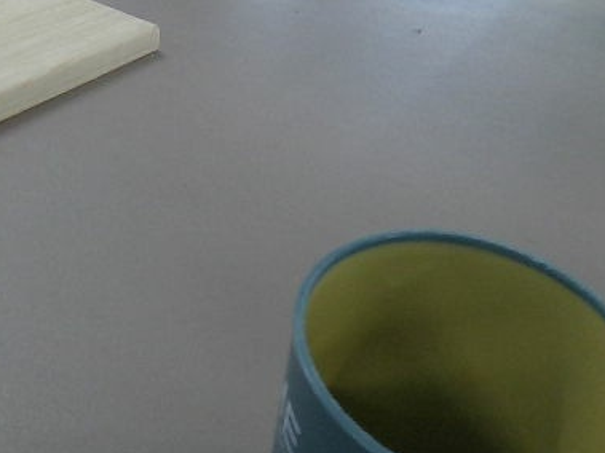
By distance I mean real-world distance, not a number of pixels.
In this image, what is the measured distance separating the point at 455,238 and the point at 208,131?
249 millimetres

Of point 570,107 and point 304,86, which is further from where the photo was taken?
point 570,107

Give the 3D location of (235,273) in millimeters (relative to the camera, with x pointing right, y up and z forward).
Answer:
(-29, -21, 322)

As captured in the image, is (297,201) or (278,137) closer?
(297,201)

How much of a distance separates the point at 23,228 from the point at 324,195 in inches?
5.83

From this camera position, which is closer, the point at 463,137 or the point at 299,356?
the point at 299,356

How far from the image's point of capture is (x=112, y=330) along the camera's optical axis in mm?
282

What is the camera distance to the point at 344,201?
382 millimetres

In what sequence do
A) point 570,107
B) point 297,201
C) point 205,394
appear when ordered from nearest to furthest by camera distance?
1. point 205,394
2. point 297,201
3. point 570,107

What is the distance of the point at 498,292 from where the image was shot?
0.654 ft

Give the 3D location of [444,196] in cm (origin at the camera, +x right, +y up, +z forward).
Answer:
(7.6, 1.6, 40.2)

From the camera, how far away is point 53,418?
0.804 feet

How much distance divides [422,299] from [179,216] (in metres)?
0.171

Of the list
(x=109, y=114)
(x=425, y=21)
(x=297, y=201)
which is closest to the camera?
(x=297, y=201)

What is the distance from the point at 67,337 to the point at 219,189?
0.124 meters

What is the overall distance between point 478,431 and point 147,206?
0.196 meters

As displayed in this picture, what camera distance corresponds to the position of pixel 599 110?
53.0 cm

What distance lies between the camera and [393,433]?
232 millimetres

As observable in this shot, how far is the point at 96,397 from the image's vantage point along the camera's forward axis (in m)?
0.255

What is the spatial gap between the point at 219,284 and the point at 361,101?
0.695ft

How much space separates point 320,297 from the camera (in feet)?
0.597

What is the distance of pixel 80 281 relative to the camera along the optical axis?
0.302 meters

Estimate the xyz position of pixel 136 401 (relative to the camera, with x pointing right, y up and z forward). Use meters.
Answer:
(-0.058, -0.061, 0.256)
